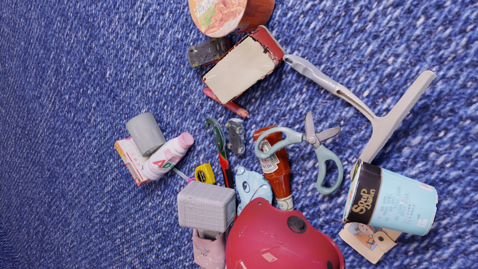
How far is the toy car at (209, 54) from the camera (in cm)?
78.4
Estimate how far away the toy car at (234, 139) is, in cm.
78.6
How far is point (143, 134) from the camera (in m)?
0.953
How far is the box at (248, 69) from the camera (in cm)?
69.7
